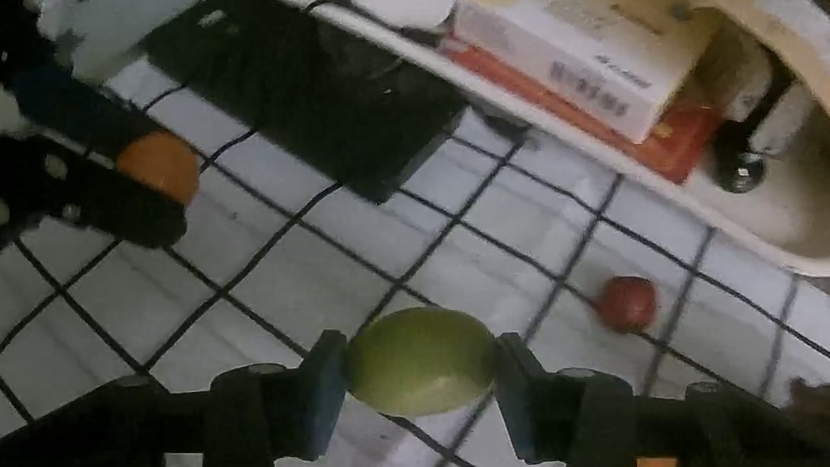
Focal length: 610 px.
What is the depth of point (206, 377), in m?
0.178
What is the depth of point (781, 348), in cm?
20.9
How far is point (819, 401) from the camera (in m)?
0.141
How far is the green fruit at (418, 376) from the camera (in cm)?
14.8
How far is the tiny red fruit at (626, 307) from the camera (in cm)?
21.4
